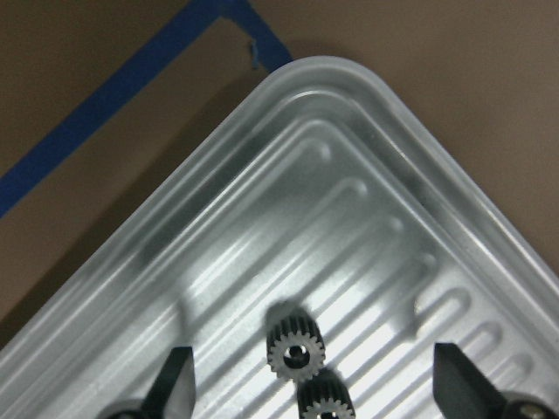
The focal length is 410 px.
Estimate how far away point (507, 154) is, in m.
0.152
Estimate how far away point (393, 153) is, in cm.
14.7
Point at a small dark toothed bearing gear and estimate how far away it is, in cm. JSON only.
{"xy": [323, 397], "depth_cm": 15.3}
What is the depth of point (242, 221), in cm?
15.0
